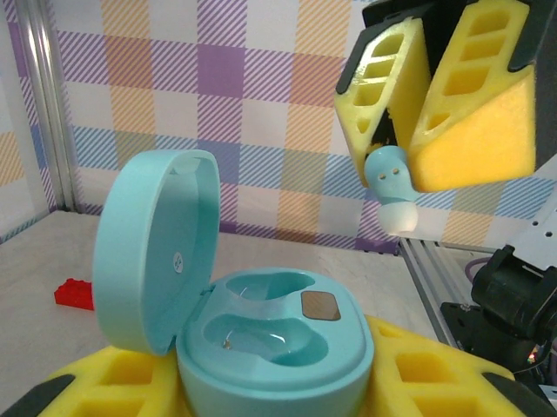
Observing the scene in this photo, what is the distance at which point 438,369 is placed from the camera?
0.213ft

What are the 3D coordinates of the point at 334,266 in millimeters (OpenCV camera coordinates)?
(109, 101, 609)

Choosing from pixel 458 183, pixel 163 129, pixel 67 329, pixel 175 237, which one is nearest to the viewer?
pixel 175 237

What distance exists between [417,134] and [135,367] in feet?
0.300

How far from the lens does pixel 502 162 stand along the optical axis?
0.315 ft

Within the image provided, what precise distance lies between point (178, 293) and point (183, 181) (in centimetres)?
2.5

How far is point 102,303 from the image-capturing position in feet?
0.171

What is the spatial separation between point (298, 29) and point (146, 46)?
280 mm

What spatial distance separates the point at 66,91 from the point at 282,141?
1.449 ft

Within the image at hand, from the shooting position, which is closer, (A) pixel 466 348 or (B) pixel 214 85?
(A) pixel 466 348

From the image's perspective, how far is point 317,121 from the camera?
652mm

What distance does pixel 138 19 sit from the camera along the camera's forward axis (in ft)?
1.996

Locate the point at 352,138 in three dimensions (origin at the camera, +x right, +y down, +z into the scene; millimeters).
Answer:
(26, -24, 113)

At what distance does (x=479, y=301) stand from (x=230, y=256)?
38.2 cm

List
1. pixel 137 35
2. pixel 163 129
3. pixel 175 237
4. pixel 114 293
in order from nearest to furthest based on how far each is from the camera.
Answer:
pixel 114 293 → pixel 175 237 → pixel 137 35 → pixel 163 129

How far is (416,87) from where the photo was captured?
0.124 m

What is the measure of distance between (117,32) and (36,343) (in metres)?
0.532

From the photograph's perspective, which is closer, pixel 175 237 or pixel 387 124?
pixel 175 237

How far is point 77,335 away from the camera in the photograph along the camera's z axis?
1.370 feet

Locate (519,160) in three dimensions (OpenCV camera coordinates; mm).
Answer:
(70, -14, 96)

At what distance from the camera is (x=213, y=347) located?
2.39 inches

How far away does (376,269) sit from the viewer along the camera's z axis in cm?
61.2

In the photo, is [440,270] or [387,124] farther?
[440,270]
